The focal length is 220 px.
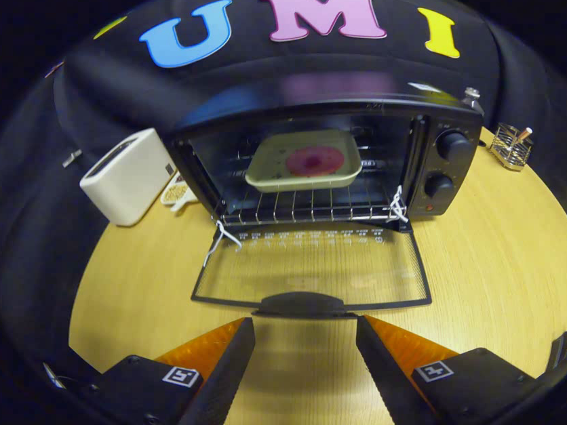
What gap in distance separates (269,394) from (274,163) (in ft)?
1.123

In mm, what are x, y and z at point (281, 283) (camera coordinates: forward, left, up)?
(268, 3, -103)

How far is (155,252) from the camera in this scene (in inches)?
14.33

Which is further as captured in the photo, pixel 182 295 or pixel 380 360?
pixel 182 295

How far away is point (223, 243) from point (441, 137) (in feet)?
1.091

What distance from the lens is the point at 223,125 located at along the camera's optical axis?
19.9 centimetres

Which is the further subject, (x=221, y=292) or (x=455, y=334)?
(x=221, y=292)

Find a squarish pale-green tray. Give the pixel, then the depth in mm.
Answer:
(268, 173), 291 mm

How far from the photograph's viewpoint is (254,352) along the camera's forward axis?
0.210m

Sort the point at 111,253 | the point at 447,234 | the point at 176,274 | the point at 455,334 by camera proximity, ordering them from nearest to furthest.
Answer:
the point at 455,334
the point at 447,234
the point at 176,274
the point at 111,253

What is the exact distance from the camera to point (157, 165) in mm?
459

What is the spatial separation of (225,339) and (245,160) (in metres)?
0.328

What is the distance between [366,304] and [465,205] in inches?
10.46

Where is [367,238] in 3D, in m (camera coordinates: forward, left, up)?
(0.287, -0.116, -0.040)

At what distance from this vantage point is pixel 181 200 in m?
0.427

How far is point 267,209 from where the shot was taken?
296mm

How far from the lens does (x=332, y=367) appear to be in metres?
0.177

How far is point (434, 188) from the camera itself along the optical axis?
8.36 inches
